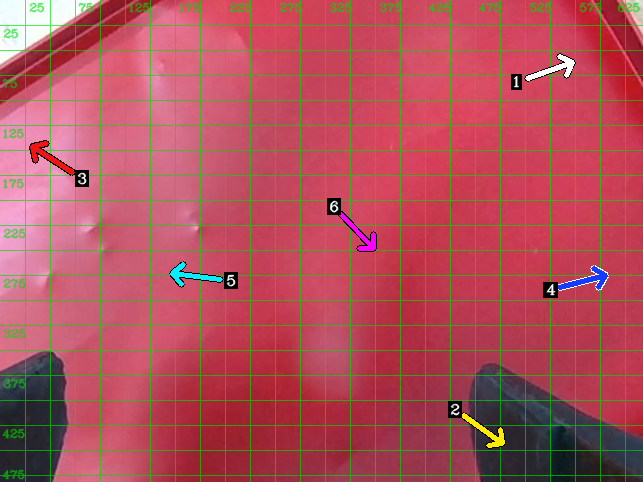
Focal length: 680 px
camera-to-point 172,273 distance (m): 0.20
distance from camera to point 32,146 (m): 0.19
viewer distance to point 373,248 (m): 0.21
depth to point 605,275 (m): 0.21
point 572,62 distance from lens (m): 0.22
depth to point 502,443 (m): 0.12
